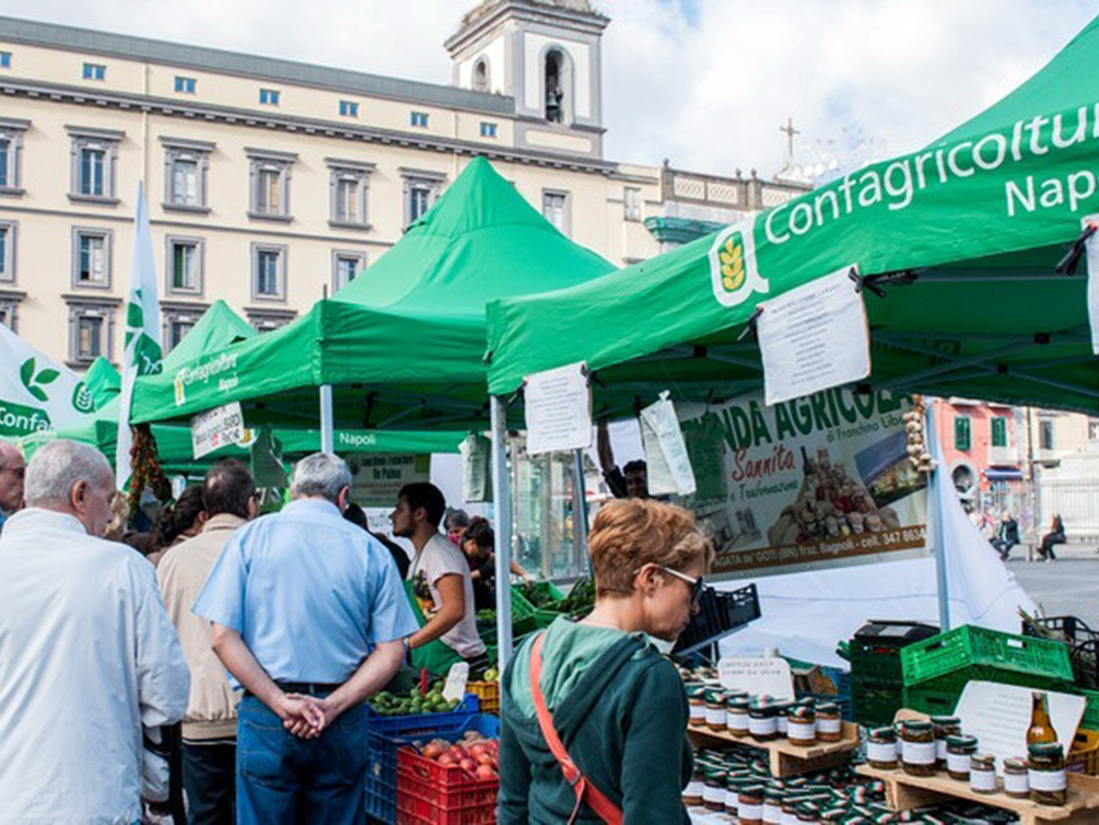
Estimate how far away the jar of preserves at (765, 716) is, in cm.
441.8
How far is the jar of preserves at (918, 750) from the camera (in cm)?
385.9
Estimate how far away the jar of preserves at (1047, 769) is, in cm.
352.7
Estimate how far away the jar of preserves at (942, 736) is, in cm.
396.3
